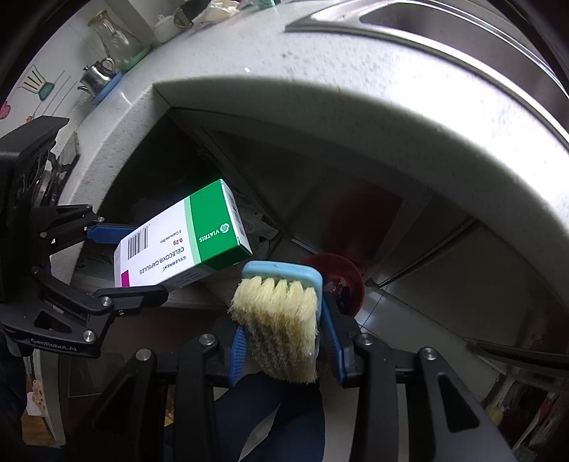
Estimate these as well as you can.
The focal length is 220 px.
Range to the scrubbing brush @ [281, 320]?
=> Seen from the camera, the scrubbing brush @ [281, 320] lies at a depth of 8.4 cm.
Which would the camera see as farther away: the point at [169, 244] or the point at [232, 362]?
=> Measured from the camera, the farther of the point at [169, 244] and the point at [232, 362] is the point at [169, 244].
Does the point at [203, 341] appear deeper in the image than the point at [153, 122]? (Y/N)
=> N
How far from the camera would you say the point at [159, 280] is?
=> The depth of the point at [159, 280] is 13.2 cm.
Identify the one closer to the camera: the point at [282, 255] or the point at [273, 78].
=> For the point at [282, 255] versus the point at [273, 78], closer to the camera is the point at [273, 78].
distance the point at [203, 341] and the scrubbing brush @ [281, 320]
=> Taking depth into account, the point at [203, 341] and the scrubbing brush @ [281, 320] are 3.3 cm apart.
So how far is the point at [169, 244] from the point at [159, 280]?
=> The point at [159, 280] lies at a distance from the point at [169, 244] of about 2.7 cm.
